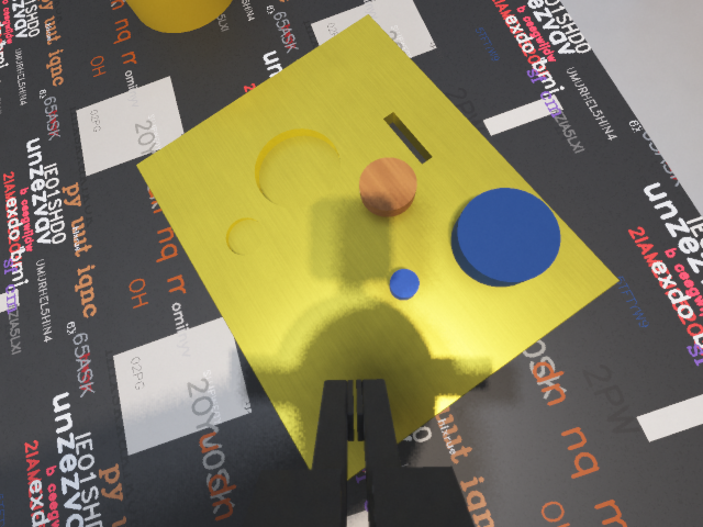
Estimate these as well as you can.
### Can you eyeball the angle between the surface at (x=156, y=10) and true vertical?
About 0°.

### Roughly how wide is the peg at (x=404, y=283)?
About 1.4cm.

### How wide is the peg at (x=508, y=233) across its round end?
About 4.7cm.

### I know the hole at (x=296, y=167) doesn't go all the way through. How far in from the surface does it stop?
About 0.7cm.

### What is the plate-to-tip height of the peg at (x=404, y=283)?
About 1.2cm.

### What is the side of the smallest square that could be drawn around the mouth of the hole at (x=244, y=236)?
About 2.2cm.

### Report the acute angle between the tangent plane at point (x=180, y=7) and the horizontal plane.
About 90°.

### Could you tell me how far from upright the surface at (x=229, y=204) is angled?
About 90°.

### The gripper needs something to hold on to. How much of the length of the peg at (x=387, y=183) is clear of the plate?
About 1.0cm.

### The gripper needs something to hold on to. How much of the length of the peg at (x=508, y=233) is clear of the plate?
About 1.6cm.

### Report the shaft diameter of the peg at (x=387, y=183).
About 3.1cm.

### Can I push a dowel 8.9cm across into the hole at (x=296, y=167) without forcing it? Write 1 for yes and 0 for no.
0

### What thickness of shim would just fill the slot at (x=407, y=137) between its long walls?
About 0.8cm.

